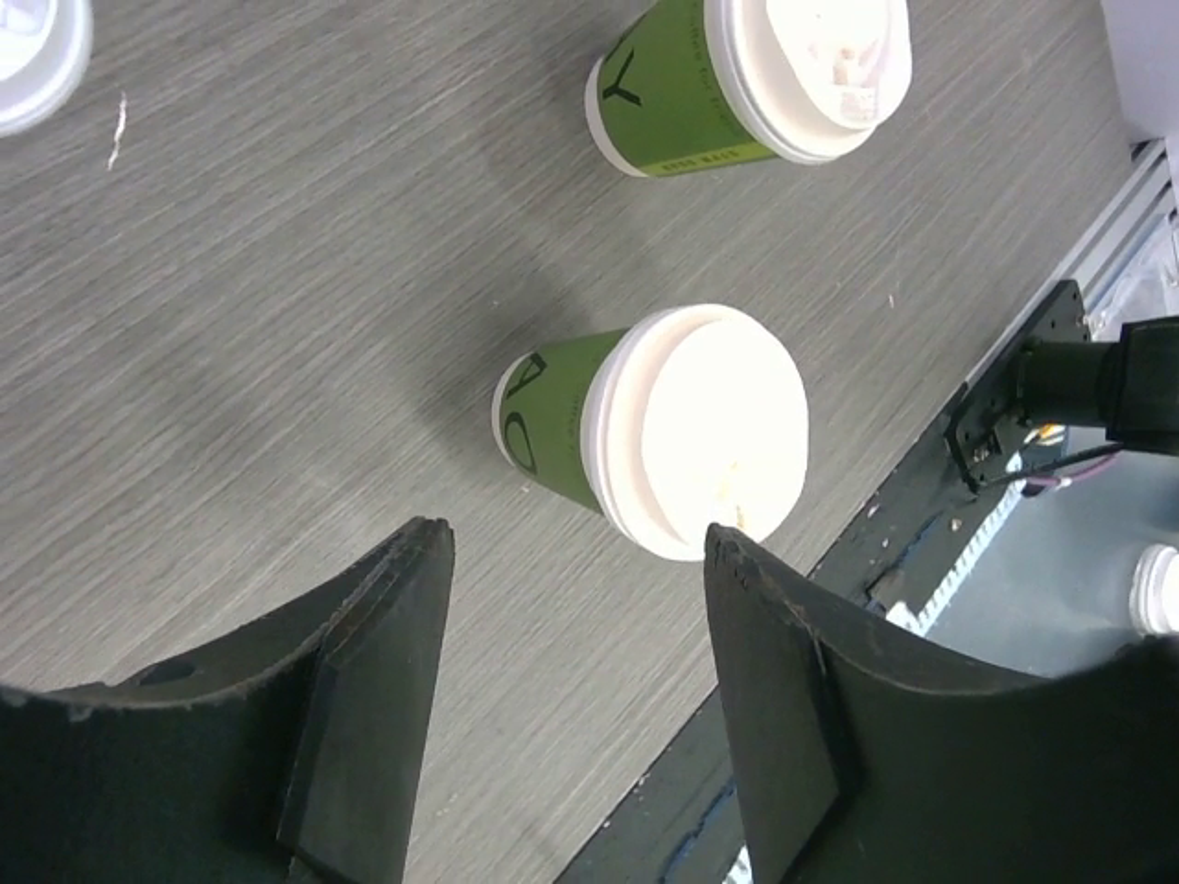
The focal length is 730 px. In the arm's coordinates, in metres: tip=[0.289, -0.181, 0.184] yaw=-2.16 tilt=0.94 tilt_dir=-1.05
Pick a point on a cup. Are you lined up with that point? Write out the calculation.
Cup: at (665, 422)
Where the gripper would land if lowered vertically: (362, 465)
Gap right in the image ≈ 0.062 m
Gap up in the image ≈ 0.020 m
Image right, in the arm's axes = (cos(yaw), sin(yaw)) = (cos(-2.16), sin(-2.16)) = (-0.556, -0.831)
Image up, in the arm's axes = (-sin(yaw), cos(yaw)) = (0.831, -0.556)
Move = gap right * image right + gap up * image up = 0.062 * (-0.556, -0.831) + 0.020 * (0.831, -0.556) = (-0.018, -0.063) m
New position = tip + move = (0.289, -0.181) + (-0.018, -0.063) = (0.271, -0.244) m
Length of the move = sqrt((-0.018)^2 + (-0.063)^2) = 0.066 m
Lined up (within 0.02 m)? 0.066 >= 0.02, so no
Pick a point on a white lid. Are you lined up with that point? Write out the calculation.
White lid: at (43, 32)
Where the gripper would land if lowered vertically: (362, 465)
Gap right in the image ≈ -0.097 m
Gap up in the image ≈ 0.134 m
Image right, in the arm's axes = (cos(yaw), sin(yaw)) = (cos(-2.16), sin(-2.16)) = (-0.556, -0.831)
Image up, in the arm's axes = (-sin(yaw), cos(yaw)) = (0.831, -0.556)
Move = gap right * image right + gap up * image up = -0.097 * (-0.556, -0.831) + 0.134 * (0.831, -0.556) = (0.165, 0.006) m
New position = tip + move = (0.289, -0.181) + (0.165, 0.006) = (0.454, -0.175) m
Length of the move = sqrt(0.165^2 + 0.006^2) = 0.165 m
Lined up (within 0.02 m)? 0.165 >= 0.02, so no
